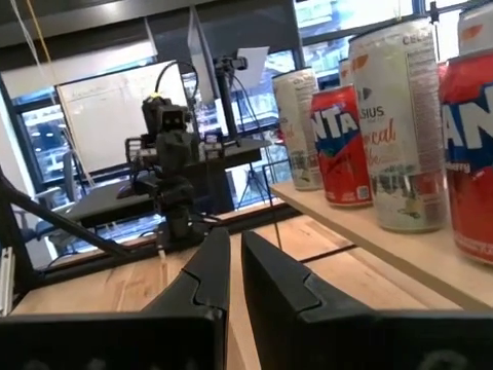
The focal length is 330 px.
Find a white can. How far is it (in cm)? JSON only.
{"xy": [392, 51], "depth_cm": 22.8}
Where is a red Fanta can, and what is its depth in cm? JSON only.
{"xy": [486, 93], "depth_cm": 16.4}
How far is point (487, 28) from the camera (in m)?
0.245
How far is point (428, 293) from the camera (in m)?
0.410
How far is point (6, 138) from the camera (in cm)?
350.6
